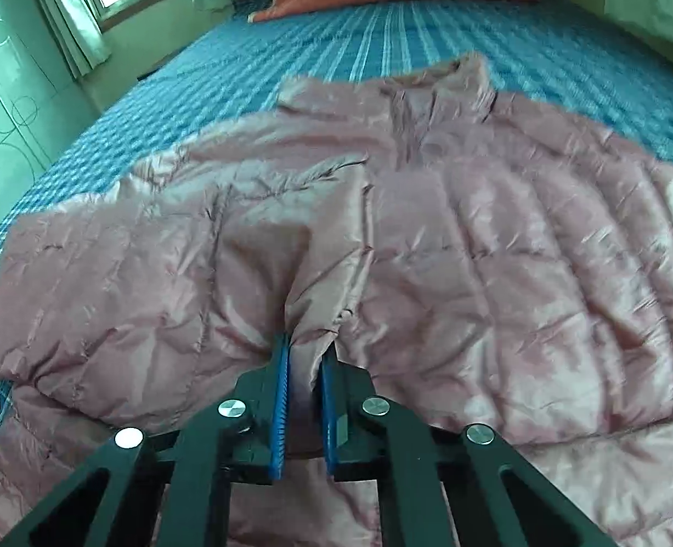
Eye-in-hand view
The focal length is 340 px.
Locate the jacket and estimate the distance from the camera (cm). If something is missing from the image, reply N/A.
(464, 248), 16 centimeters
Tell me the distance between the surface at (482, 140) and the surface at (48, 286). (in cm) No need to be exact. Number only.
30
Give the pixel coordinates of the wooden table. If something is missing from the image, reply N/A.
N/A
